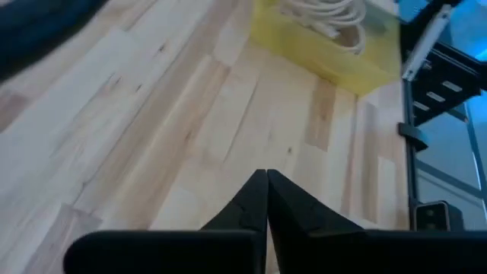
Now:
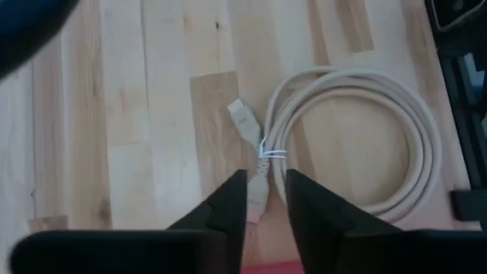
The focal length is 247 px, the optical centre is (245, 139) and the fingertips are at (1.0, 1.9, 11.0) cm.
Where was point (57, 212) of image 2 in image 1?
[95, 212]
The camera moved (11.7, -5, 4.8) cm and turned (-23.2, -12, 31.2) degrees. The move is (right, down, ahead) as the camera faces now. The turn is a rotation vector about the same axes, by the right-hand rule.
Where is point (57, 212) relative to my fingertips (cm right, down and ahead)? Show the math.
Match in image 1: (95, 212)
Lens distortion: small
With the camera's turn undone = (95, 212) rotated by (23.2, 12, -31.2) degrees = (190, 156)
Parallax in x = 190 - 57 = 133 px
Pixels from centre = 190 - 245 = -55 px
Depth = (focal length * move right - pixels from centre * move ahead) / parallax = (247 * 11.7 - (-55) * 4.8) / 133 = (2889.9 - (-264)) / 133 = 3153.9 / 133 = 23.7 cm
Right of the camera ~ -18.3 cm
Down from the camera ~ 7.1 cm
Offset = (right, down, depth) - fingertips = (-18.3, 7.1, 23.7) - (1.0, 1.9, 11.0) = (-19.3, 5.2, 12.7) cm
Is that point where the fingertips would close? no
